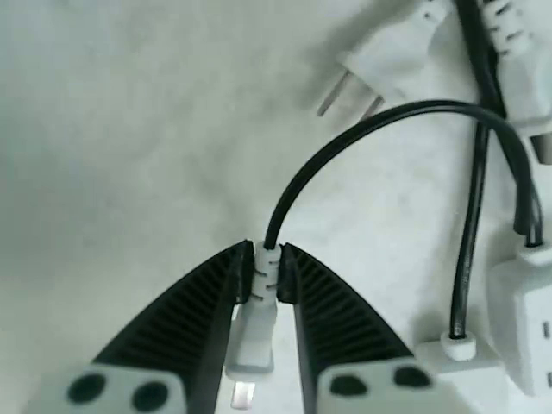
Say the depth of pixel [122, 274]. About 146 mm
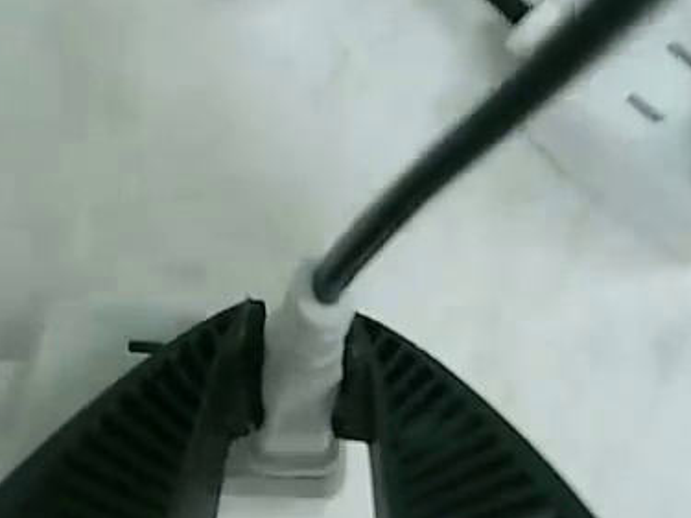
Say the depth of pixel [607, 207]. About 157 mm
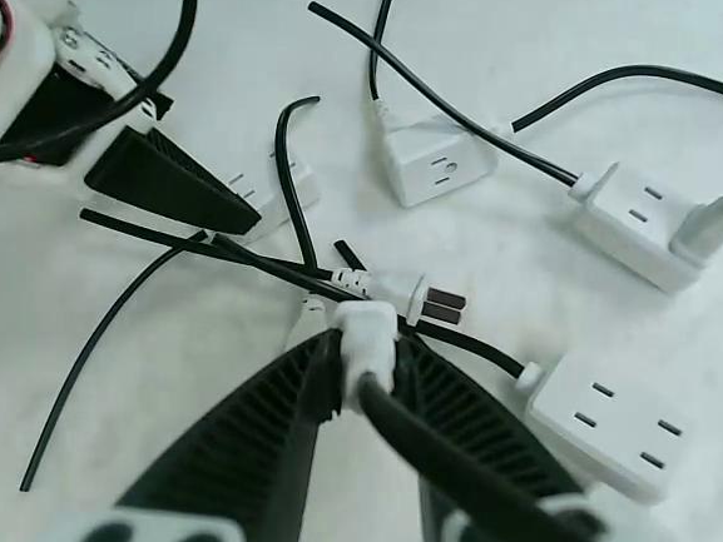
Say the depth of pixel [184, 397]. About 235 mm
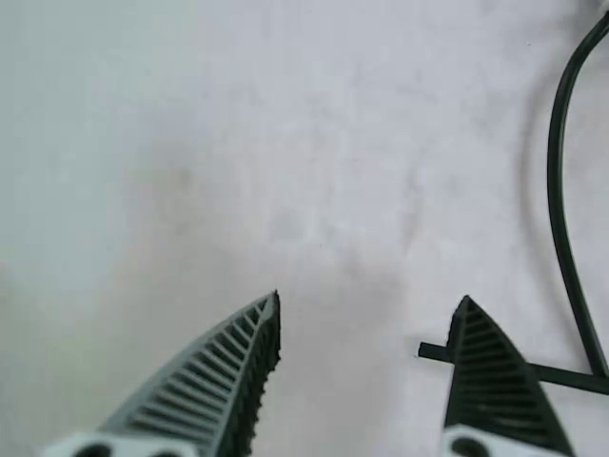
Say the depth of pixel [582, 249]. About 130 mm
